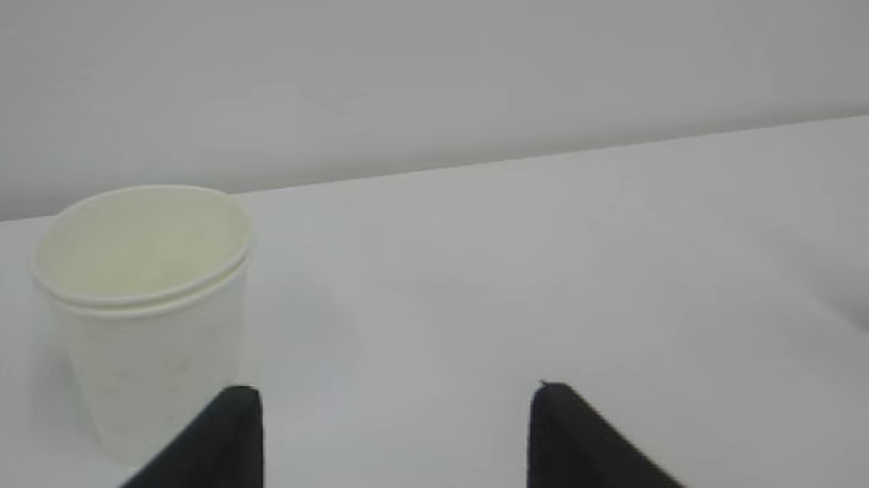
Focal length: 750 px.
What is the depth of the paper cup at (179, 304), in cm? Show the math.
True size: about 6.4 cm
Opposite edges: (65, 350), (244, 278)
Apparent size = sqrt((244 - 65)^2 + (350 - 278)^2) = 193 px
Distance from the camera = focal length * true size / apparent size = 750 * 6.4 / 193 = 24.9 cm
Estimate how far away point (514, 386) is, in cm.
33.5
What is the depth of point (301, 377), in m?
0.33
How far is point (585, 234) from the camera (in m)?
0.45
